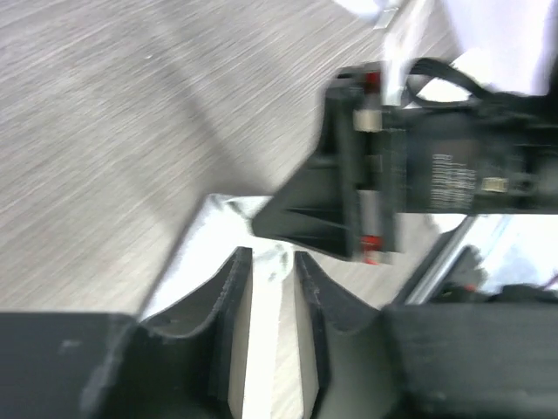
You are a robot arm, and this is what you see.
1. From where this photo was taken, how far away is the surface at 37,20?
0.235m
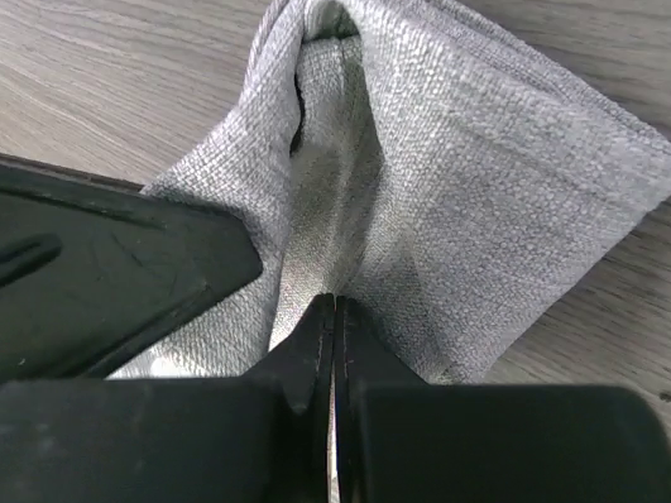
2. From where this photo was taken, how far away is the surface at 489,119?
0.085m
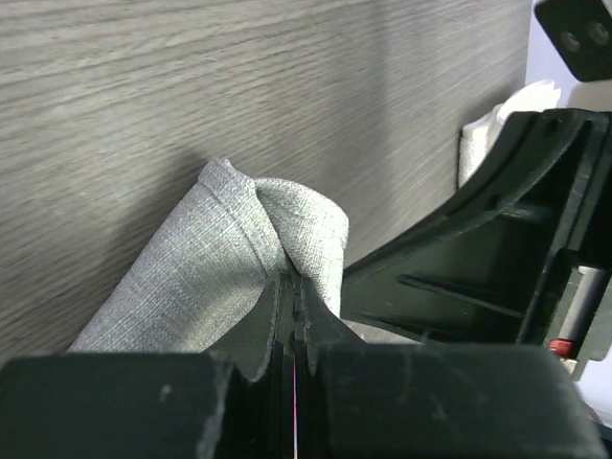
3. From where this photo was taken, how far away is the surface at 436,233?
0.162m
